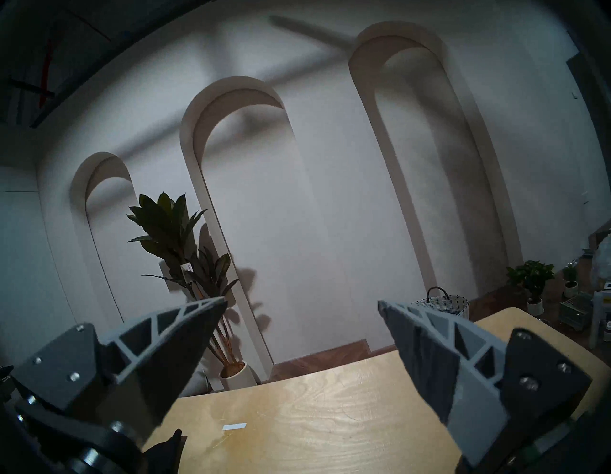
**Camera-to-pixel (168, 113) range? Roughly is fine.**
5 feet

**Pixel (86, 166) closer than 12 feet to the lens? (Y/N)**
Y

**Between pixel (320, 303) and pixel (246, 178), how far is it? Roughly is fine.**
4 feet

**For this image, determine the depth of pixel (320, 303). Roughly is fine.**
6 feet

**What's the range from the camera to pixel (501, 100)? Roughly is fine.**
4 feet

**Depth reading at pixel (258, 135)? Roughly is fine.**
6 feet

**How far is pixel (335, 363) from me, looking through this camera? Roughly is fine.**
5 feet

